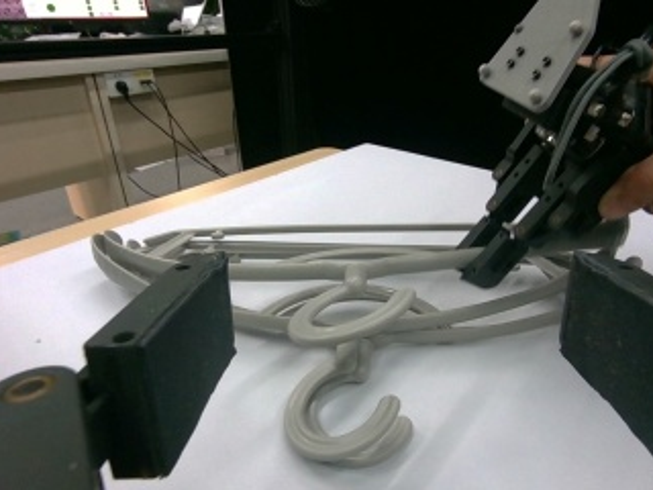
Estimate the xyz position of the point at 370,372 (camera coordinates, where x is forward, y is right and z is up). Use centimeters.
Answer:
(27.7, 2.8, -8.0)

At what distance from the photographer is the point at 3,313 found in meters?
0.348

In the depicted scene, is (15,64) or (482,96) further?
(15,64)

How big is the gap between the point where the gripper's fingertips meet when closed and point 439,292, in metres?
0.249

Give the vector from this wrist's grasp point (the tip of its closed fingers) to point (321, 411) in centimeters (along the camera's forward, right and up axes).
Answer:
(13.8, -2.2, -8.6)

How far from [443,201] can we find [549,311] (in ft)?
0.718

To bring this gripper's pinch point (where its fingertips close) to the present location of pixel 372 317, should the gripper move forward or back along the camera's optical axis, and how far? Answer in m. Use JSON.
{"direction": "forward", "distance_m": 0.151}

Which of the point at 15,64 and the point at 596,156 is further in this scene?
the point at 15,64

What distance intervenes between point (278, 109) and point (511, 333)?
4.593 ft

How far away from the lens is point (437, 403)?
9.91 inches

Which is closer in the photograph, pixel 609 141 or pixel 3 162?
pixel 609 141

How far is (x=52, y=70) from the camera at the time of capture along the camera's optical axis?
1414 mm

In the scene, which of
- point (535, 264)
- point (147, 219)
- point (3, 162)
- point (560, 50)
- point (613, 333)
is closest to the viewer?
point (613, 333)

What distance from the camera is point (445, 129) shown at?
3.744ft

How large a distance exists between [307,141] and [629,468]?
4.736ft

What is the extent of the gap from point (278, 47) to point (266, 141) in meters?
0.318

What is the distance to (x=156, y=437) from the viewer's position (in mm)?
72

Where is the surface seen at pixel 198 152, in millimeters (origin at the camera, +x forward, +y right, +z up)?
(1866, -518, 381)

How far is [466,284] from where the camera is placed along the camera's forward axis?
35.7 centimetres

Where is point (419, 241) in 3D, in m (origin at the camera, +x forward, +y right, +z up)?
(0.427, 0.091, 0.003)

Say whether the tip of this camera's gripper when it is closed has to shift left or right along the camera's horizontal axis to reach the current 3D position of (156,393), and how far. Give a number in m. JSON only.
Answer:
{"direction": "left", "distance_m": 0.045}

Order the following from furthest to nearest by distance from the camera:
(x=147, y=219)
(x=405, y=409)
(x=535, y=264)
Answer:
(x=147, y=219), (x=535, y=264), (x=405, y=409)

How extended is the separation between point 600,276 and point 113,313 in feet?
1.107

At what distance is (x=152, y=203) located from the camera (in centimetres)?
58.6

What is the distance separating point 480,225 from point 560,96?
0.307ft

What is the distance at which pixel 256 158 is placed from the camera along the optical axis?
162.0cm

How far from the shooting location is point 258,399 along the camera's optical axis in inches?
10.30
